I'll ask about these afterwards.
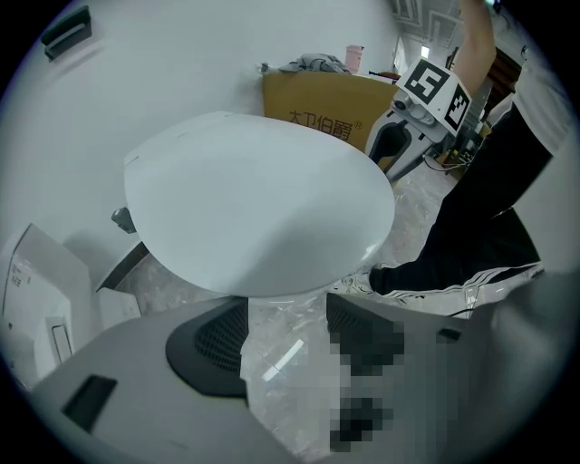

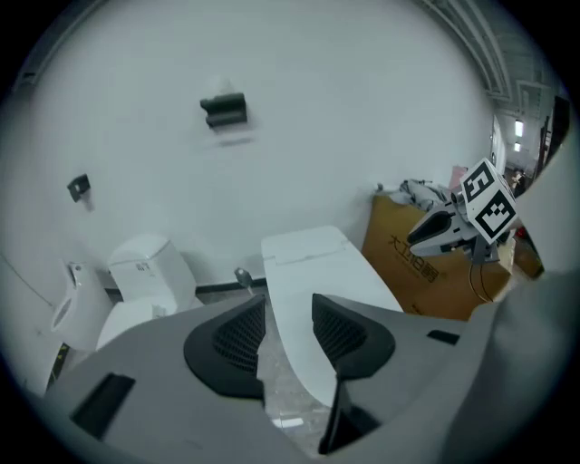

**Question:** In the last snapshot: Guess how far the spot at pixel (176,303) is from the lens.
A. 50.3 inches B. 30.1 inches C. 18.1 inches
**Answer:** C. 18.1 inches

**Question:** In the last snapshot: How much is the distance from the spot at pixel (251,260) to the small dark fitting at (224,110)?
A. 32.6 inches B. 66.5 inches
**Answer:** A. 32.6 inches

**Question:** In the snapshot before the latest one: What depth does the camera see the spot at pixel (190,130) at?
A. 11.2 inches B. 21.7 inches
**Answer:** A. 11.2 inches

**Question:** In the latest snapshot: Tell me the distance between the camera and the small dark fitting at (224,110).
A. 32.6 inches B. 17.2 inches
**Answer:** B. 17.2 inches

